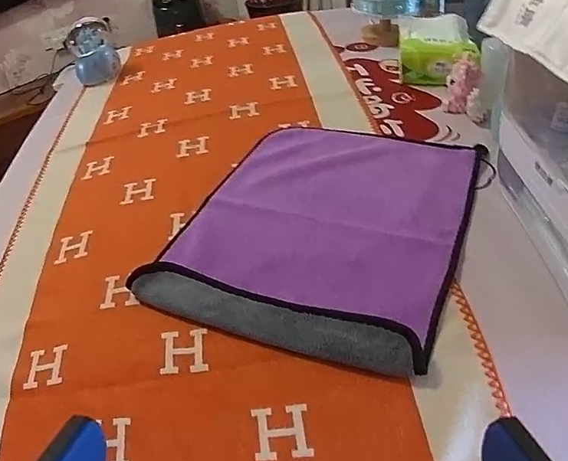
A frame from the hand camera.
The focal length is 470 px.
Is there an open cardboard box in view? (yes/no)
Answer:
No.
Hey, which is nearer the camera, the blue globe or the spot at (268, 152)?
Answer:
The spot at (268, 152).
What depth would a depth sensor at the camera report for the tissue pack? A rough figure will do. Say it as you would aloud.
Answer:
Six hundred ninety-three millimetres.
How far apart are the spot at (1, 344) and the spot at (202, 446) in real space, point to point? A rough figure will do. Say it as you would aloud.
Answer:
Two hundred seventy-two millimetres.
